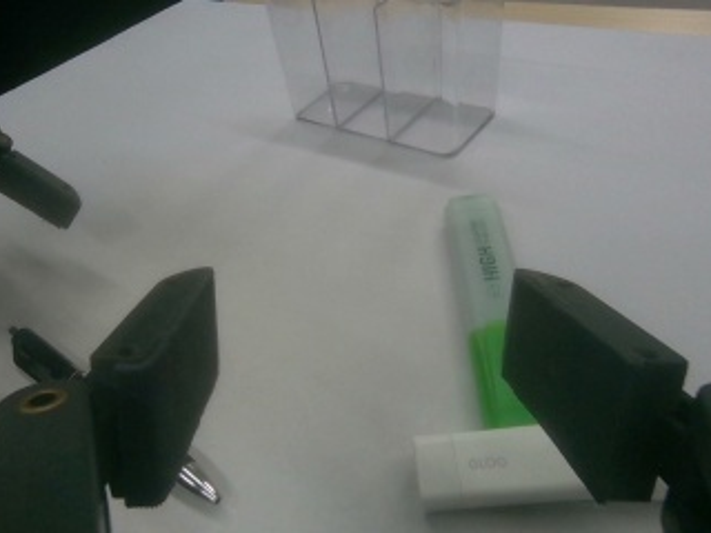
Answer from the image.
[request] Depth of pixel [632, 220] from the viewer?
[reply] 23.2 centimeters.
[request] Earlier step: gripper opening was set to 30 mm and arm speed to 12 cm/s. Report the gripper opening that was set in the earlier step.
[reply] The gripper opening was set to 30 mm.
[request] Pick the farther one: the spot seen at [489, 467] or the green highlighter seen at [483, 300].
[reply] The green highlighter.
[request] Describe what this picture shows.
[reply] Dark gripper fingers reach over a pale table holding a green highlighter, a white rectangular object, a pen and a clear divided container.
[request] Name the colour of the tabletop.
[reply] White or pale grey
[request] So how far away from us is pixel [43, 180] in this picture?
[reply] 23.1 centimeters.
[request] Not the pixel distance, the real one: how far is the green highlighter seen at [483, 300] from pixel [678, 380]?
[reply] 12.5 centimeters.
